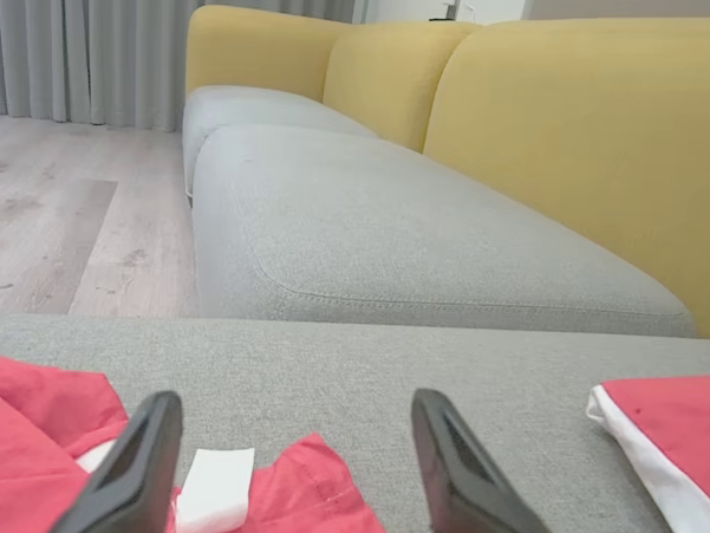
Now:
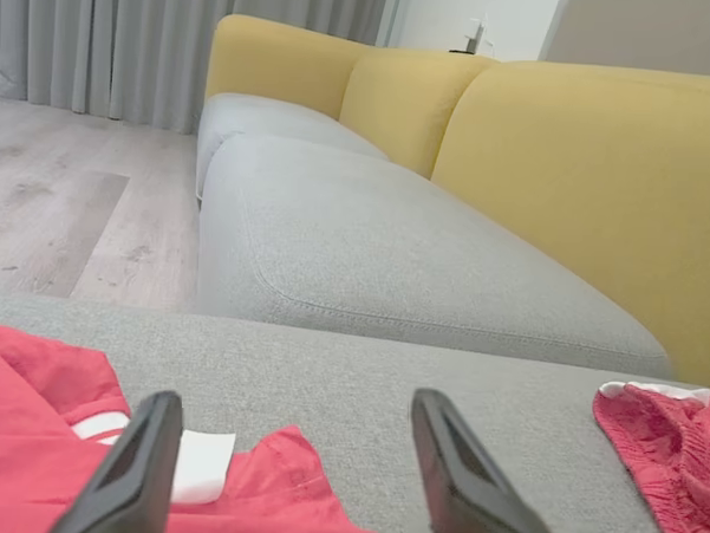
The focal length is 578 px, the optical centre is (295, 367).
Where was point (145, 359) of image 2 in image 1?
[150, 374]
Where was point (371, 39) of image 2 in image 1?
[347, 17]
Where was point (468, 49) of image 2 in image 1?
[448, 15]
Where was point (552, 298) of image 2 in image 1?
[563, 264]
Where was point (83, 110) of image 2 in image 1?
[64, 118]
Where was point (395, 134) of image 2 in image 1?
[382, 110]
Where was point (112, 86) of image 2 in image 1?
[91, 92]
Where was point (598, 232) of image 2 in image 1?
[602, 190]
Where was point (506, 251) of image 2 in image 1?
[510, 219]
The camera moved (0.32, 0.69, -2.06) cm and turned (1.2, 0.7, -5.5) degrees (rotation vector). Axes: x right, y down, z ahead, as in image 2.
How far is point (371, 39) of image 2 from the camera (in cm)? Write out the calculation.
Match in image 1: (347, 17)
Lens distortion: small
With the camera's turn undone = (347, 17) rotated by (-1.2, -0.7, 5.5) degrees = (372, 40)
Parallax in x = 372 − 371 = 1 px, too small to triangulate
Depth ≈ 335.0 cm
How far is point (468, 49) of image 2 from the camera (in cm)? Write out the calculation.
Match in image 1: (448, 15)
Lens distortion: small
With the camera's turn undone = (448, 15) rotated by (-1.2, -0.7, 5.5) degrees = (471, 48)
Parallax in x = 471 − 468 = 3 px, too small to triangulate
Depth ≈ 216.0 cm
